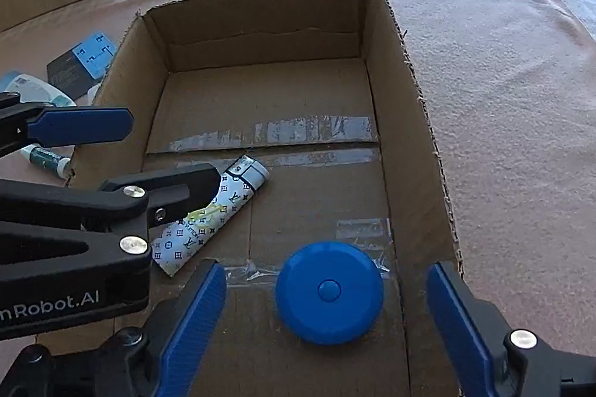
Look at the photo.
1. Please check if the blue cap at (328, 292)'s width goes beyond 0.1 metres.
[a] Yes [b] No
[b]
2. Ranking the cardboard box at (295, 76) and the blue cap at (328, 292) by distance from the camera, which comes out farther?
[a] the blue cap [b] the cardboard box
[b]
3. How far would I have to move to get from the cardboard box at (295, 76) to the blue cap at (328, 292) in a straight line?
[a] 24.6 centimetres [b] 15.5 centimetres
[b]
